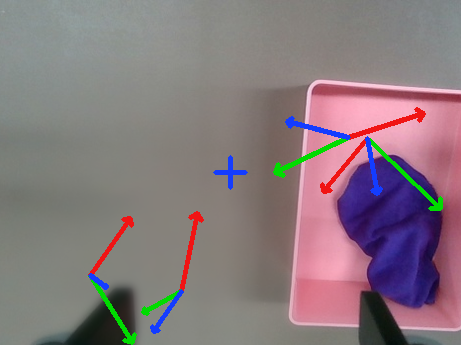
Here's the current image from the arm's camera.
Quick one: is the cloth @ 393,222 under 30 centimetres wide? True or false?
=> true
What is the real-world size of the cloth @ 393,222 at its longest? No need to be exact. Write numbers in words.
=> twenty-three centimetres
